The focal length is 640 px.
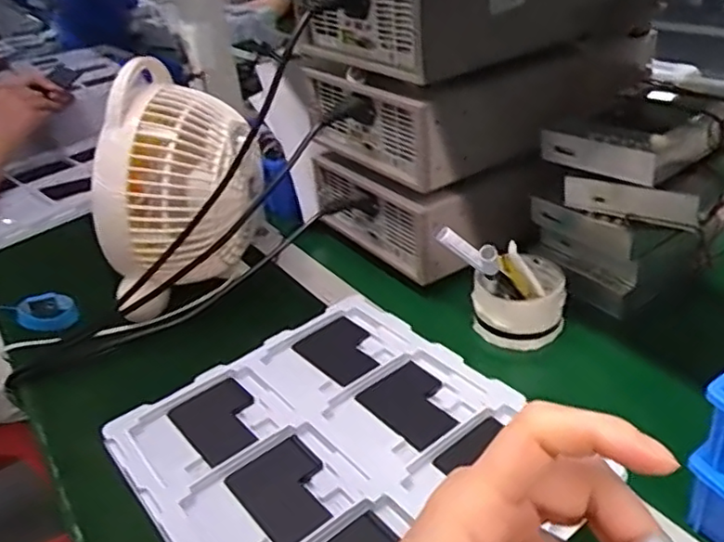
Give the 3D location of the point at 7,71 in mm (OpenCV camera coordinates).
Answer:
(-898, -505, 1628)

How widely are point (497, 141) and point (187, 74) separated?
1.120 ft

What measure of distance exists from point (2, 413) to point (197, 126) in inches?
24.67

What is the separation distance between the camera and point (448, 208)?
2.105 ft

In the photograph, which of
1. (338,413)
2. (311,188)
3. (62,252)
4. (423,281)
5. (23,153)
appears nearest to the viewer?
(338,413)

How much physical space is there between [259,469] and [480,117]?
380 millimetres

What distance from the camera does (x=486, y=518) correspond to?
0.203 metres

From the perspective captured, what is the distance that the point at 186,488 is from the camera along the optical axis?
482 mm

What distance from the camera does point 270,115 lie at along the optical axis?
857 mm

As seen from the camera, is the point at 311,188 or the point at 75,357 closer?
the point at 75,357

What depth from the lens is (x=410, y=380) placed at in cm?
59.1

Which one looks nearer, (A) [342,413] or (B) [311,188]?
(A) [342,413]

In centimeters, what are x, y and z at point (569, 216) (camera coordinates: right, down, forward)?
(22.1, -5.8, 68.3)

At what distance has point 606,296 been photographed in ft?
2.070

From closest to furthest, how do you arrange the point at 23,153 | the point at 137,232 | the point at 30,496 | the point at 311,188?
the point at 137,232 < the point at 311,188 < the point at 23,153 < the point at 30,496

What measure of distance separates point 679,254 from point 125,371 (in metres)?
0.564

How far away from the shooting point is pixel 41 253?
0.915 metres

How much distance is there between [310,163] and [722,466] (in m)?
0.527

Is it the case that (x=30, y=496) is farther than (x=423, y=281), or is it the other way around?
(x=30, y=496)

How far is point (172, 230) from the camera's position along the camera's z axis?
0.621 metres

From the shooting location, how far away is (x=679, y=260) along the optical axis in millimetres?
639

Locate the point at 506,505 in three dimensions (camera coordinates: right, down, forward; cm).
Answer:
(4.6, 7.4, 20.3)

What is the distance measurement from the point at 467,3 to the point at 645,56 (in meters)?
0.284
